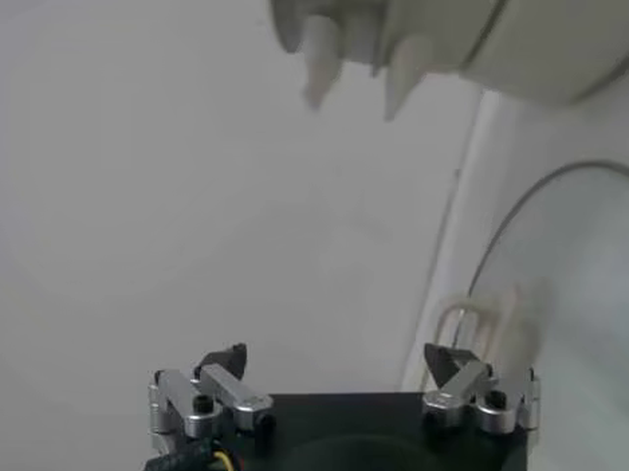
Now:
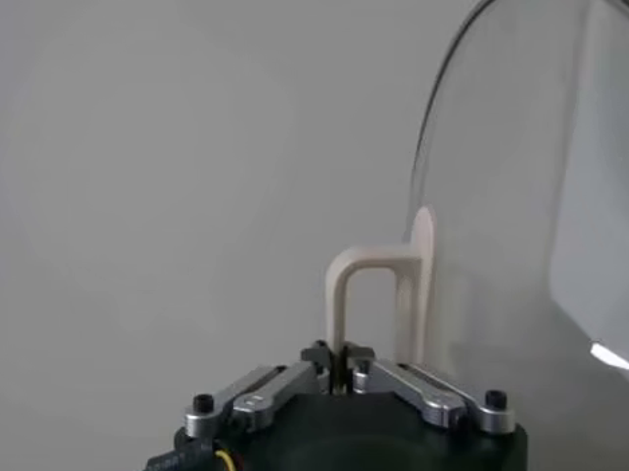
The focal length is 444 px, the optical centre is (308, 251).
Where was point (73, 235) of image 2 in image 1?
[6, 226]
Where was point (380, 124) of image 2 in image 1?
[286, 214]
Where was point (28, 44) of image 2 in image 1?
[34, 70]
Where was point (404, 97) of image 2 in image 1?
[311, 199]
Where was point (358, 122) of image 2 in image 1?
[270, 208]
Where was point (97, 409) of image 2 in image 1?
out of view
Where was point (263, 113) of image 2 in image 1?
[197, 177]
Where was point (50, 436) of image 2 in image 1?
out of view
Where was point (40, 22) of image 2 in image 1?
[50, 58]
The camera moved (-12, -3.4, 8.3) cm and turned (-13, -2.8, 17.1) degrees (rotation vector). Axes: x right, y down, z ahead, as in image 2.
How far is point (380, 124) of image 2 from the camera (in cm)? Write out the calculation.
In image 1: (286, 214)
Lens distortion: small
Without the rotation = (286, 214) rotated by (13, 2.8, -17.1) degrees = (281, 116)
Disparity in x = 281 - 380 = -99 px
Pixels from centre = 281 - 308 = -27 px
Depth = (focal length * move right - pixels from centre * move ahead) / disparity = (444 * (-12) - (-27) * 8.3) / (-99) = (-5328 - (-224.1)) / (-99) = -5103.9 / (-99) = 51.6 cm
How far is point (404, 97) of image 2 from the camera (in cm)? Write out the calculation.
In image 1: (311, 199)
Lens distortion: small
Without the rotation = (311, 199) rotated by (13, 2.8, -17.1) degrees = (301, 92)
Disparity in x = 301 - 404 = -103 px
Pixels from centre = 301 - 308 = -7 px
Depth = (focal length * move right - pixels from centre * move ahead) / disparity = (444 * (-12) - (-7) * 8.3) / (-103) = (-5328 - (-58.1)) / (-103) = -5269.9 / (-103) = 51.2 cm
